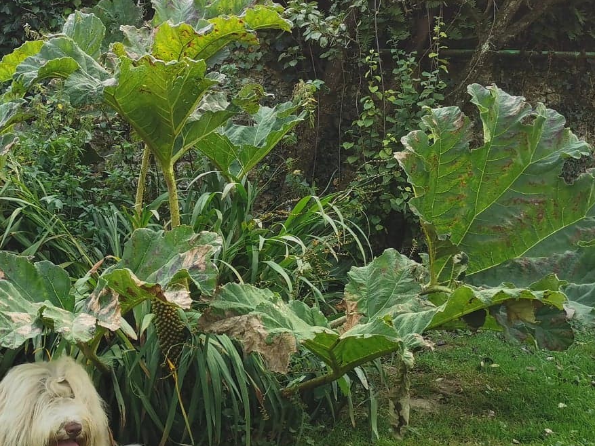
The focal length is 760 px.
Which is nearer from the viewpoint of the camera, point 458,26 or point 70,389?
point 70,389

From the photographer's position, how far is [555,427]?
359 cm

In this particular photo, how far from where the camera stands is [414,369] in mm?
4263

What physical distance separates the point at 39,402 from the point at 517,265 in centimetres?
182

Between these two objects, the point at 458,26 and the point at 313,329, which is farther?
the point at 458,26

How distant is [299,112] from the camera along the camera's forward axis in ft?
14.3

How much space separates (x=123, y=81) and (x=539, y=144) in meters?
1.58

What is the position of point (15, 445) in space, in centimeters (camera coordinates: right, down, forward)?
(-94, 75, 246)

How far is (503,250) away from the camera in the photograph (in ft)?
9.97

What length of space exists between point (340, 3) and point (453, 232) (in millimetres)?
3216

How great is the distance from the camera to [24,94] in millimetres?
3195

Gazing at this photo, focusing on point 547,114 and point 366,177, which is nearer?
point 547,114

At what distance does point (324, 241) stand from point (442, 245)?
839 millimetres

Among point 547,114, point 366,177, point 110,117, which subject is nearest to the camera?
point 547,114

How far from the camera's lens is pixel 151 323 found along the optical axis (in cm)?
306

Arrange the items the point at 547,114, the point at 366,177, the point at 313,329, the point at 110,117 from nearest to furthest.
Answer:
the point at 313,329
the point at 547,114
the point at 110,117
the point at 366,177

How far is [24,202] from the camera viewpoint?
3.66m

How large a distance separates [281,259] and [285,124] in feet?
2.40

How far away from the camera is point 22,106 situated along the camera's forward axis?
4340 mm

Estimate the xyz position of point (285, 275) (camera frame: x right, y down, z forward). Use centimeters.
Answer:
(-6, 23, 335)

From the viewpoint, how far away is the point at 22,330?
2.09m

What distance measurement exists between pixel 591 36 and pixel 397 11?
1.84 metres

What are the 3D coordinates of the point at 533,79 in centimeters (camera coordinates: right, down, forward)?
(194, -121, 670)
